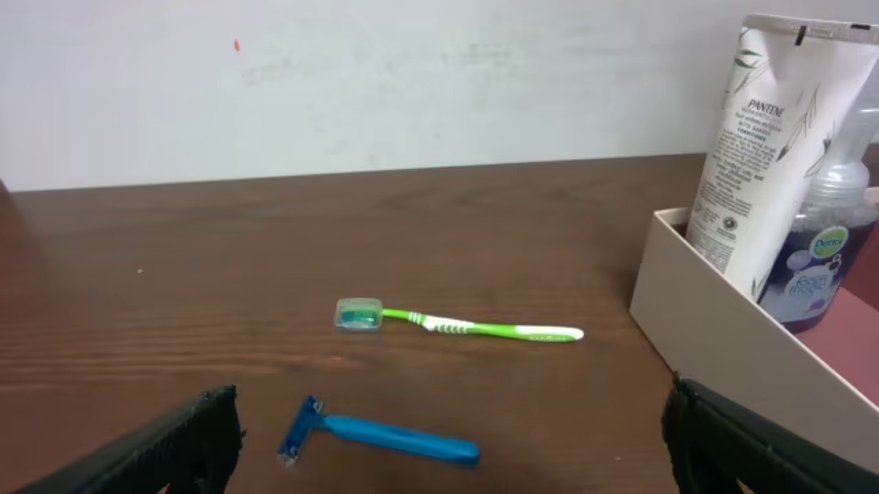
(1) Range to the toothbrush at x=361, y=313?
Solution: ~347 mm
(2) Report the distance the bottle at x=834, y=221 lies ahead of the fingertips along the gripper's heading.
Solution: ~179 mm
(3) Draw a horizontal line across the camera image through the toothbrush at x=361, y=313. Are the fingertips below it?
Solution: Yes
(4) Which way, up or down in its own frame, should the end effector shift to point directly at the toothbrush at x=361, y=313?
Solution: Down
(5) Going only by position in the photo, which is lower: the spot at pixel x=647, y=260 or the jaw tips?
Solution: The jaw tips
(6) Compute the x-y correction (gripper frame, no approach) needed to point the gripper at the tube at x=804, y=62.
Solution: 173 mm right, 59 mm up
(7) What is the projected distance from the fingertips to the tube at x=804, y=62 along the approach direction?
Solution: ~158 mm
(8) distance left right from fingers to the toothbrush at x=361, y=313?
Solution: 62 mm left
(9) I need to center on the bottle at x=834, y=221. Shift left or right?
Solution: Right
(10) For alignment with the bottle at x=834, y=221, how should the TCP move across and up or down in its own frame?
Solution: 239 mm right, 32 mm down
